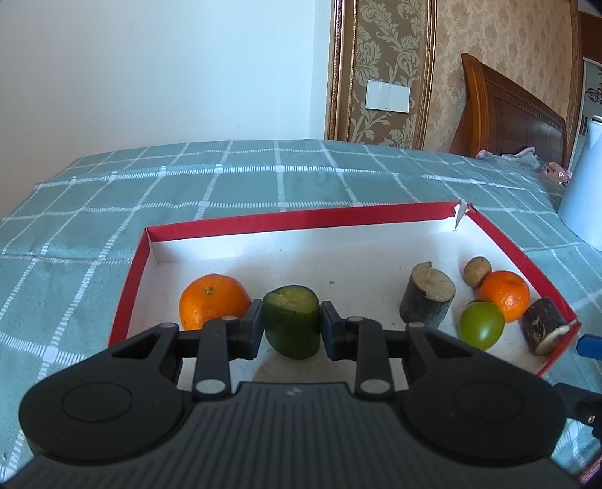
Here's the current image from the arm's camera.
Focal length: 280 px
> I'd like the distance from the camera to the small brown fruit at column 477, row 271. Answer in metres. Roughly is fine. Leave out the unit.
0.20
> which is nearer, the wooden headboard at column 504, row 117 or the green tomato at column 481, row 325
green tomato
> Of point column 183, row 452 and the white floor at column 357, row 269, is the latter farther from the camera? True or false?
True
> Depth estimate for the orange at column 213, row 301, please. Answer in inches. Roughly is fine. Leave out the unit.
6
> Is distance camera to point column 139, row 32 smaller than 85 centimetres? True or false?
True
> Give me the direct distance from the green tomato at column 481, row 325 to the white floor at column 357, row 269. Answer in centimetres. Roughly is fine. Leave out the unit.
11
